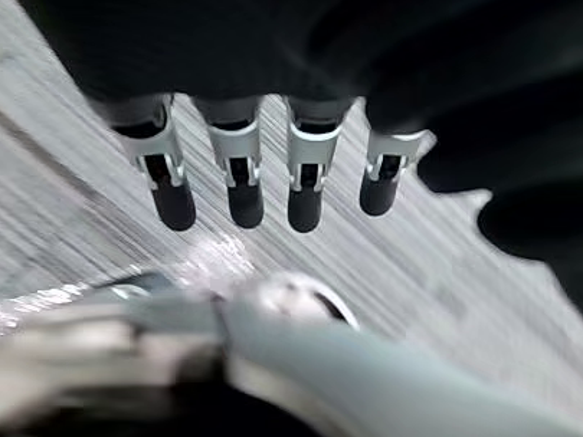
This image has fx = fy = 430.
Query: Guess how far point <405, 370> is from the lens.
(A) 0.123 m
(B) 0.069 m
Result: (A) 0.123 m
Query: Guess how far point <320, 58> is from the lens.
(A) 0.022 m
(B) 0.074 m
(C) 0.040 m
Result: (B) 0.074 m
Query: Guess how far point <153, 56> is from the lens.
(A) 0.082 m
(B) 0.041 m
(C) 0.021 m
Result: (A) 0.082 m
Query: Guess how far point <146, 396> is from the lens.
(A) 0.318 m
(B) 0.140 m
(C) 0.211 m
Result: (B) 0.140 m
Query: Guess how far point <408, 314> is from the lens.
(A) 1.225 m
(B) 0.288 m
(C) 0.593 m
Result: (C) 0.593 m
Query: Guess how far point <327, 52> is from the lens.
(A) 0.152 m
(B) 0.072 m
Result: (B) 0.072 m
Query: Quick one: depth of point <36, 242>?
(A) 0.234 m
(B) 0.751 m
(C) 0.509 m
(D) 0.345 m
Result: (C) 0.509 m
